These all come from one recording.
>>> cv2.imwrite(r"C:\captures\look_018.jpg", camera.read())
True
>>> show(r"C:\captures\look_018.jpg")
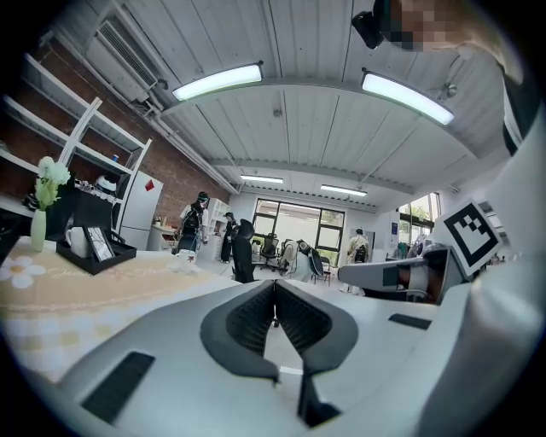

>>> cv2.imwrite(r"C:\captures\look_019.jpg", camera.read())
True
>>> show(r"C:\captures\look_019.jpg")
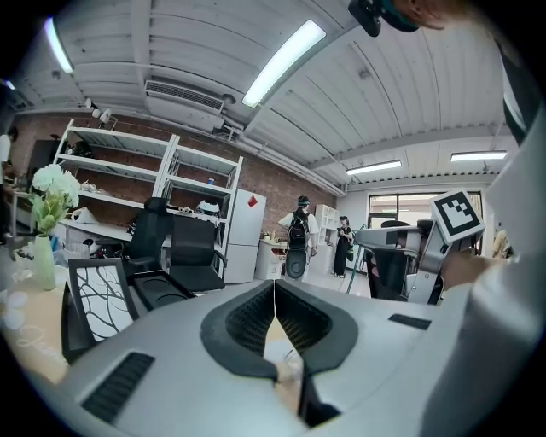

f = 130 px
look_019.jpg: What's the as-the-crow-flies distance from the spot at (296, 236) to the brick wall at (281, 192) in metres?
1.51m

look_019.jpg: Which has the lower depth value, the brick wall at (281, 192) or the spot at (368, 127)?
The spot at (368, 127), I think.

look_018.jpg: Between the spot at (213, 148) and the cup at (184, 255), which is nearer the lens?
The cup at (184, 255) is the nearer one.

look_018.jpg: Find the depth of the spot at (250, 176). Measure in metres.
Close to 3.28m.

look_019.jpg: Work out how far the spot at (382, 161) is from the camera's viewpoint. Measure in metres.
It's about 2.25m away.

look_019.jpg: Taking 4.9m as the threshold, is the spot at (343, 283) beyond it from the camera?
no

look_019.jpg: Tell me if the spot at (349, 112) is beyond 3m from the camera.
no

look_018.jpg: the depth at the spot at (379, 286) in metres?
Maybe 0.10m.

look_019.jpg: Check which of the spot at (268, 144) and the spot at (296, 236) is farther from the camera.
It's the spot at (268, 144).

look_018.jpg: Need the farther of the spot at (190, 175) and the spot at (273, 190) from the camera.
It's the spot at (273, 190).

